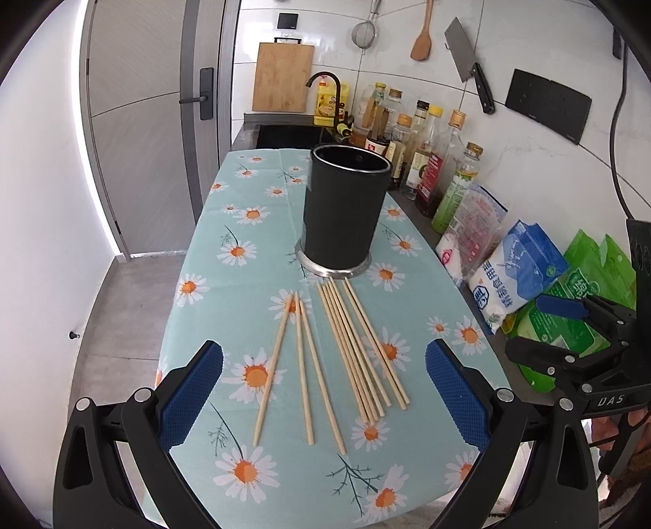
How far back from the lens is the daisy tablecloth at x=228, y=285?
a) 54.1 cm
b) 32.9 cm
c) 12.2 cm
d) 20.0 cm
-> b)
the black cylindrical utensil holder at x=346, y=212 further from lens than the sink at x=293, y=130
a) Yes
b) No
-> b)
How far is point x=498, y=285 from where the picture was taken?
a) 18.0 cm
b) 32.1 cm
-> b)
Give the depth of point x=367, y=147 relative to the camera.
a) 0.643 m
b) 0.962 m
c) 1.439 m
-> a)
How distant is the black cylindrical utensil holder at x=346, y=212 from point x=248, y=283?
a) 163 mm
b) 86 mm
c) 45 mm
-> a)
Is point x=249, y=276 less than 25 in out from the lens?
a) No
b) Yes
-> b)
